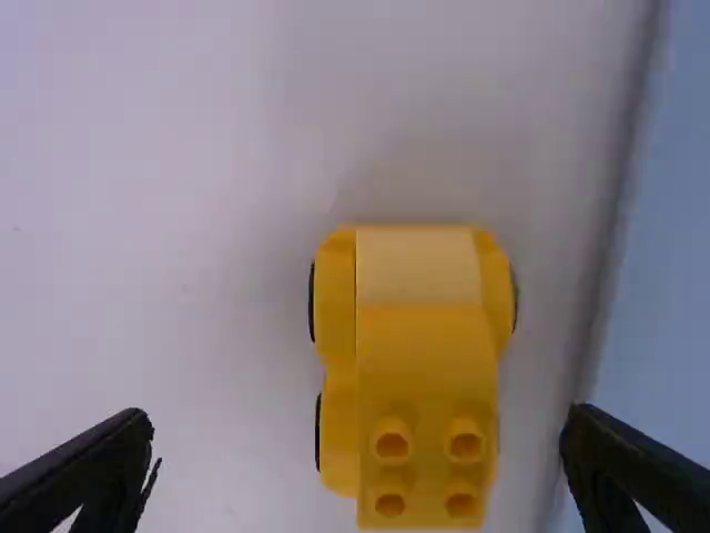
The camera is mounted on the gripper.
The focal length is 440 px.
greater camera distance (point (40,358), the yellow car @ (422,345))	Point (40,358).
deeper object, point (143,516) vs point (404,219)	Point (143,516).
range to point (357,104)	13 centimeters.
camera-to-point (308,261) distance	15 centimeters.
